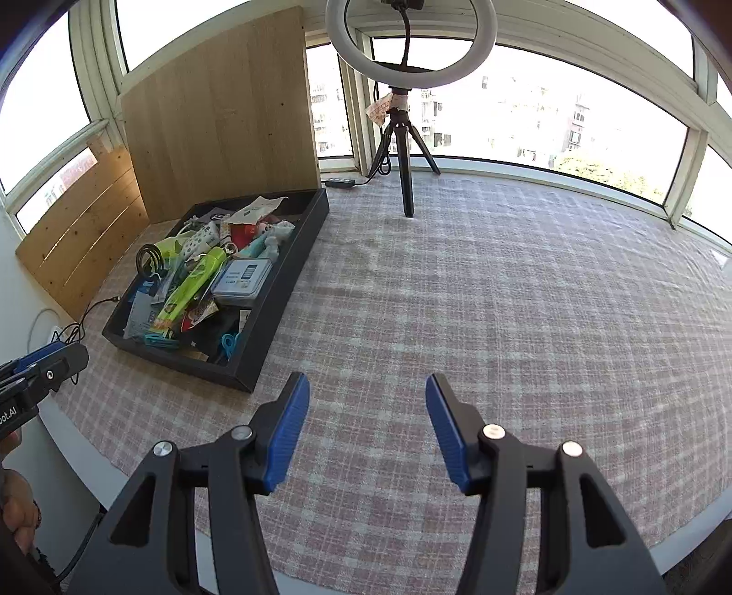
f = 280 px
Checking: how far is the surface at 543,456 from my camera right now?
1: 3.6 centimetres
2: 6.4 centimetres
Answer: 2
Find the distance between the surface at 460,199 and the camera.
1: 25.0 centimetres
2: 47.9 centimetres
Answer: 2
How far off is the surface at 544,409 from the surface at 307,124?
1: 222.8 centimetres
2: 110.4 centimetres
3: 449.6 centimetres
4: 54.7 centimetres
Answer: 4
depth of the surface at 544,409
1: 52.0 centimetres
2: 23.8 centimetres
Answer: 2
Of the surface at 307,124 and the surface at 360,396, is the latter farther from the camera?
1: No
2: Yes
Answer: 1
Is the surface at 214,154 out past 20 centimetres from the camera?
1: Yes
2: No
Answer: 1
